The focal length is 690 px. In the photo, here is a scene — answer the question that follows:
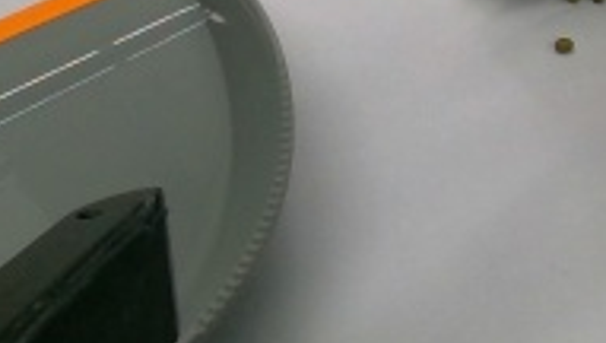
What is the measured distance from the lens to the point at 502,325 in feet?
0.531

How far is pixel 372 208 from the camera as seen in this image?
184 mm

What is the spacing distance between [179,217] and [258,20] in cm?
5.9

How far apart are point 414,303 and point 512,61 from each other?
0.086m

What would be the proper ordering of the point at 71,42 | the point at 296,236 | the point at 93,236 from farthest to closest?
the point at 71,42, the point at 296,236, the point at 93,236

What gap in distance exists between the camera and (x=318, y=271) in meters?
0.176

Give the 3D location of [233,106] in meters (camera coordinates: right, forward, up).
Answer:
(-0.019, 0.205, 0.019)

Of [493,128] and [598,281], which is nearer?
[598,281]

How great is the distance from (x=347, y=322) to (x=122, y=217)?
0.091 metres

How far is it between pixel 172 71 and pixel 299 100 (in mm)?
40

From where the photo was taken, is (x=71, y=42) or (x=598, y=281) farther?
(x=71, y=42)

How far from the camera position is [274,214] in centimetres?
15.7

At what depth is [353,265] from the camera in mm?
176

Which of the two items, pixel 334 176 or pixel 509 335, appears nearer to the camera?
pixel 509 335

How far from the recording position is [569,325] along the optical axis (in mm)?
160

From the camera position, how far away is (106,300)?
0.081 metres

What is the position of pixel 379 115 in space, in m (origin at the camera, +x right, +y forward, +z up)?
(0.023, 0.201, 0.016)

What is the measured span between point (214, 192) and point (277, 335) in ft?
0.146

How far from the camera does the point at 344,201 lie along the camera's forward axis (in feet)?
0.613

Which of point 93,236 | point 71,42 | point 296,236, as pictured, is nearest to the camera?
point 93,236

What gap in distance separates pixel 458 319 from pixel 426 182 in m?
0.040

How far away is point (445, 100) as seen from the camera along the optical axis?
0.202 meters

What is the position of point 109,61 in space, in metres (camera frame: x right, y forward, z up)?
(-0.057, 0.220, 0.033)
